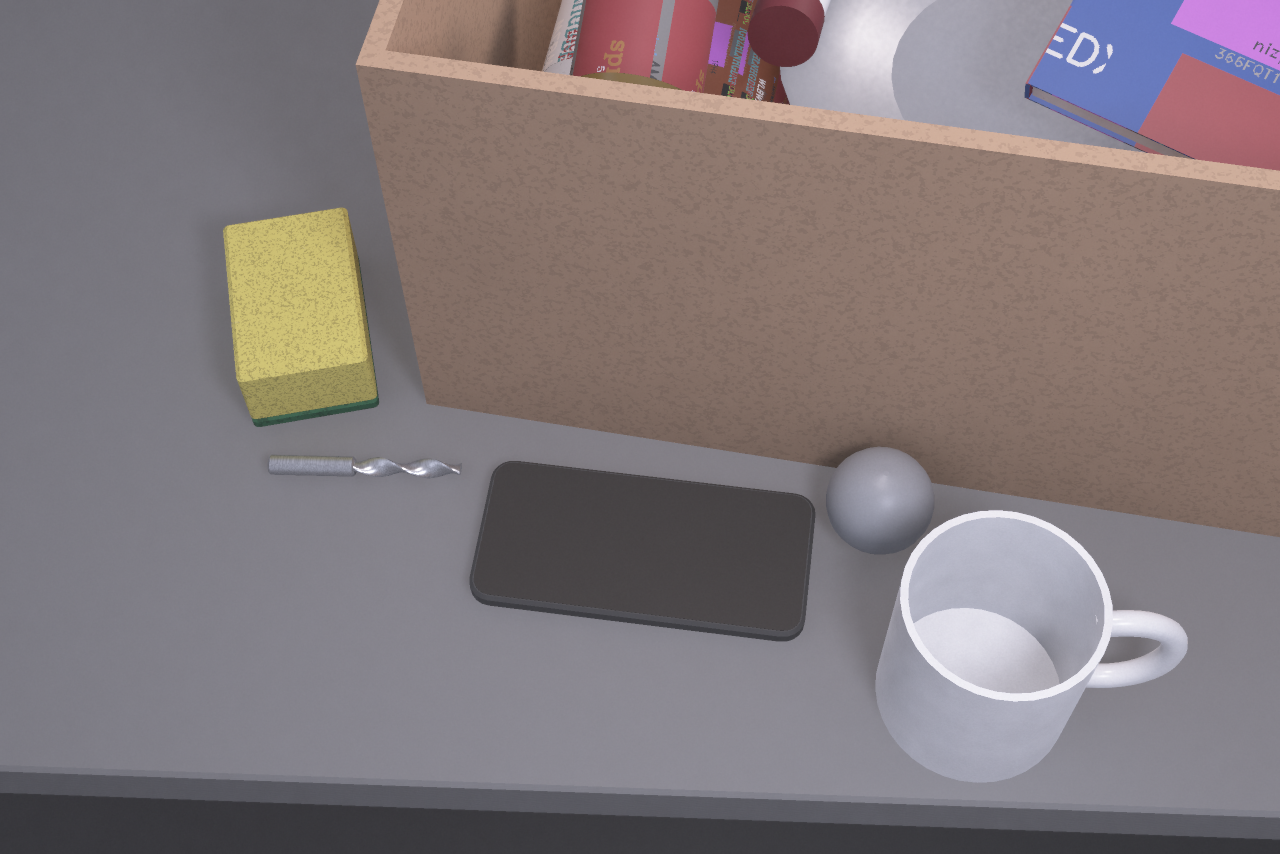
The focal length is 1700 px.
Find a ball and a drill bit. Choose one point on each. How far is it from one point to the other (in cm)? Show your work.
Ball: pixel (880, 500), depth ≈ 70.4 cm
Drill bit: pixel (353, 466), depth ≈ 75.6 cm
Gap in the image plane ≈ 22.7 cm
Depth gap = 75.6 − 70.4 = 5.2 cm
Distance = √(gap in the image plane² + depth gap²) = √(22.7² + 5.2²) = 23.3 cm
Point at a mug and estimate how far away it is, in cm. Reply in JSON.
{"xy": [1004, 637], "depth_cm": 71.4}
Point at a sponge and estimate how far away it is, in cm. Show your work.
Pixel: (299, 317)
Opposite edges: (283, 217), (311, 417)
Span in the image = √((311 − 283)² + (417 − 217)²) = 202 px
Actual span ≈ 9.5 cm
Distance from the camera = focal length × actual span / span in the image = 1700 × 9.5 / 202 = 80.0 cm
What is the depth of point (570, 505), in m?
0.744
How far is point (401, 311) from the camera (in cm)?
81.0
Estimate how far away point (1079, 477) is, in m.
0.732
